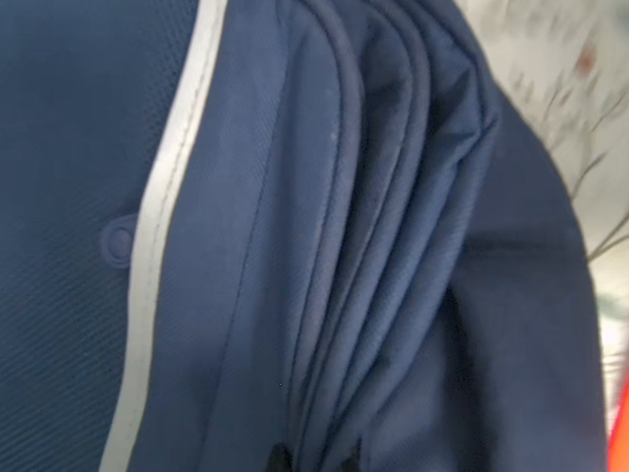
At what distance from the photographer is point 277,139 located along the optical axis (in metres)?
0.10

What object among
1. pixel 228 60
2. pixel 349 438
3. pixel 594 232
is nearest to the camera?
pixel 349 438

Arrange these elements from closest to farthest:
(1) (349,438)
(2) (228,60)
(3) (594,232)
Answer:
(1) (349,438) < (2) (228,60) < (3) (594,232)

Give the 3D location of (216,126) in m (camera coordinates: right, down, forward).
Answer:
(-0.027, -0.028, 0.106)

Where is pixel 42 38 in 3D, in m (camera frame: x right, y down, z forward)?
(-0.086, -0.058, 0.120)

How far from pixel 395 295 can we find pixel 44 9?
0.14m

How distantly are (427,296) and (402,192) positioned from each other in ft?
0.09

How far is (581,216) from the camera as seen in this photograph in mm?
158

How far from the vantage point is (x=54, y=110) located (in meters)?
0.12

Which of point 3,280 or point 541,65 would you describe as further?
point 541,65

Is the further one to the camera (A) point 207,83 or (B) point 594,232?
(B) point 594,232

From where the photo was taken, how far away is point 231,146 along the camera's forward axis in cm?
10.5

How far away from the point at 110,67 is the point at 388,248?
9.6 centimetres

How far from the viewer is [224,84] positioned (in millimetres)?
106

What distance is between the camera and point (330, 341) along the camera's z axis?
0.10m

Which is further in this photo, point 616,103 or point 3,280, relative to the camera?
point 616,103

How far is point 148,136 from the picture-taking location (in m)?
0.11

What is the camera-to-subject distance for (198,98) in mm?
107

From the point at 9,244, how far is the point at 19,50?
2.29 inches

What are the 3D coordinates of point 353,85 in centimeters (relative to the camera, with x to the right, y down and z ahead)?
(1.0, -3.6, 9.9)

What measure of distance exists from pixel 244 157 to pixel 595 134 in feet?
0.48

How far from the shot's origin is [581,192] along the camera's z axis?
0.16 meters

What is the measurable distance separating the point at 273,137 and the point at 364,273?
0.04 metres
